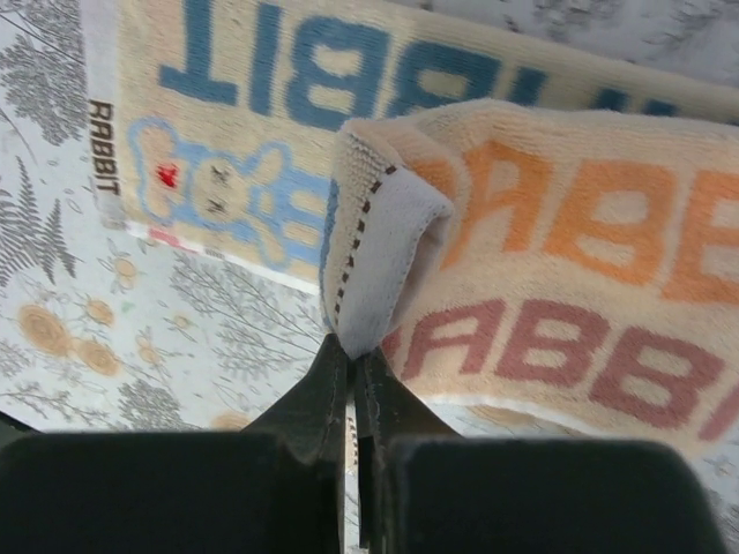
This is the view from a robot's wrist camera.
Q: I want to know how far the point at (380, 74) is from the camera. Roughly is fine.
A: 18 centimetres.
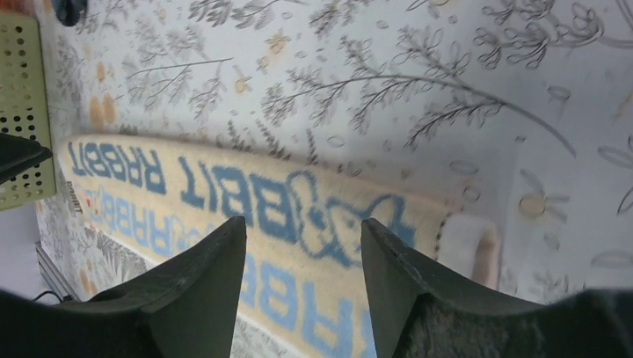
Q: I want to know how far the point at (156, 19) is from the camera. Roughly is fine.
A: 30 centimetres.
